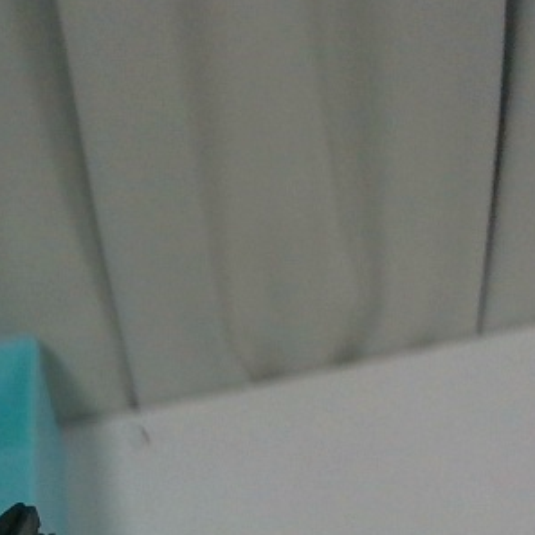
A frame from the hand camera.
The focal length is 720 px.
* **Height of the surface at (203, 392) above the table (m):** 0.000
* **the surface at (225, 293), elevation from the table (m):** 0.104
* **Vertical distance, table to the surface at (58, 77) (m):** 0.289
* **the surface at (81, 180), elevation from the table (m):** 0.217
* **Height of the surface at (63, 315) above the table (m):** 0.111
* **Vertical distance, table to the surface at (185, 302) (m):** 0.105
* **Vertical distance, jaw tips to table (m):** 0.314
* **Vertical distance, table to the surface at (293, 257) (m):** 0.126
